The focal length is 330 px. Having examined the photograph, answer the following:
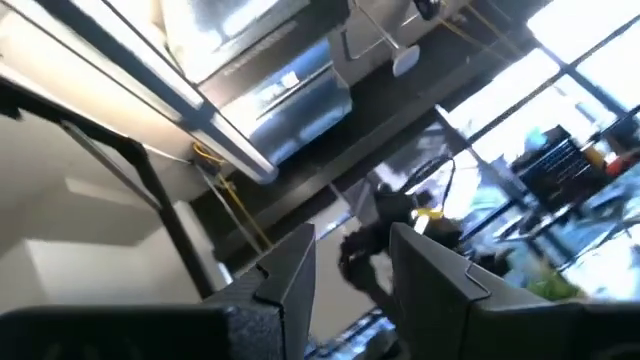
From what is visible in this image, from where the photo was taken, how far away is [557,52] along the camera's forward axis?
122.84 inches

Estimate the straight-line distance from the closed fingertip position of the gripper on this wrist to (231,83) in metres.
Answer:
2.510

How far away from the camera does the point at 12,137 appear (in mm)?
2008

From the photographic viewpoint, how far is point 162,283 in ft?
11.615

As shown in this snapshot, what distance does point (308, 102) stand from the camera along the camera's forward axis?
9.965 ft

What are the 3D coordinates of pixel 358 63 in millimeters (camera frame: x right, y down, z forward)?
(342, -1246, 3438)

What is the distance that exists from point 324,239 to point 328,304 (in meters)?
0.676

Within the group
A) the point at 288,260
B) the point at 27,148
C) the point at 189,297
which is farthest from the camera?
the point at 189,297

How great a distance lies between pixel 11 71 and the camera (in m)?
1.672

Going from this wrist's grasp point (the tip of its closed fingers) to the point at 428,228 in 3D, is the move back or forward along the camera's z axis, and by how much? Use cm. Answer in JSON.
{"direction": "forward", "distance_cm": 38.8}

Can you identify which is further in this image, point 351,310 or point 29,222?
point 351,310

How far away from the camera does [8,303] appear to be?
250.4cm

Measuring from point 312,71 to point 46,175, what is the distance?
2.184 meters

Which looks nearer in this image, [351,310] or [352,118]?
[351,310]

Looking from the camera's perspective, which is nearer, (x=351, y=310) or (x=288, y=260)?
(x=288, y=260)

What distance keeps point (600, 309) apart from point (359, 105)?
3.846 meters

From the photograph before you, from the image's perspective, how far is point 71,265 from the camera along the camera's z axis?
2904mm

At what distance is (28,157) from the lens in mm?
2181

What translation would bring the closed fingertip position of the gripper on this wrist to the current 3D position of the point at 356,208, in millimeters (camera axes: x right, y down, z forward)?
(323, 283, 3483)

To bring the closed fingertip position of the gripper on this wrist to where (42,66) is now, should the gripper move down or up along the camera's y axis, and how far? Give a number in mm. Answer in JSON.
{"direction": "up", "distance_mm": 637}

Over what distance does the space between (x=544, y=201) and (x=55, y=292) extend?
157.47 inches

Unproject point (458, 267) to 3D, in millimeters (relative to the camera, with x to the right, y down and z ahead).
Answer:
(30, 20, 74)

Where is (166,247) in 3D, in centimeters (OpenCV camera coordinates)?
(-184.0, 76.4, 372.5)

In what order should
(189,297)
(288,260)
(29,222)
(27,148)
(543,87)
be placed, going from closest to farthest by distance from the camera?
(288,260), (27,148), (29,222), (543,87), (189,297)

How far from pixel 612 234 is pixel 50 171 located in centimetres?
477.8

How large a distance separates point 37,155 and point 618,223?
479.6 centimetres

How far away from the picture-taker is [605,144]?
248.1 centimetres
